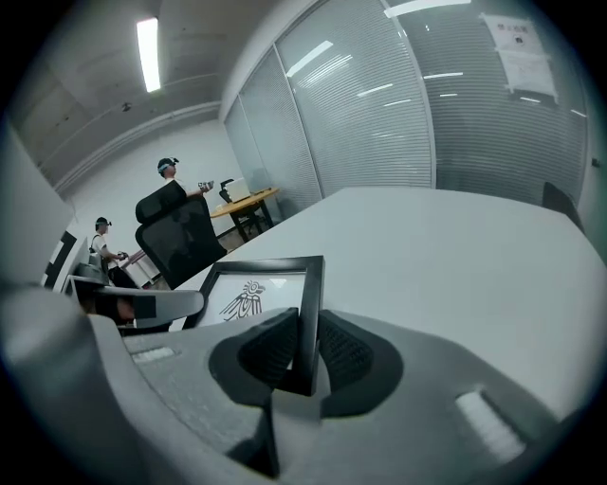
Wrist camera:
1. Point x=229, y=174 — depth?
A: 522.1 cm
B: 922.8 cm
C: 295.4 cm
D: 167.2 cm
C
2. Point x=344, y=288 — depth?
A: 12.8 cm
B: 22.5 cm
B
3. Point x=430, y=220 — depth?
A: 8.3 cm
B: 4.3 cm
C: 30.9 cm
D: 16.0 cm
C
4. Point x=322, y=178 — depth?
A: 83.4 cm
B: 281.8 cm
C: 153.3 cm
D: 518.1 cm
C
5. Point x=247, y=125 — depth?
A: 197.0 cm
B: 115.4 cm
A
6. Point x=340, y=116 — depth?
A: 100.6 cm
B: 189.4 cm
A
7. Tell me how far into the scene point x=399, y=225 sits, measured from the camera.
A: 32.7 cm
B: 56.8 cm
A
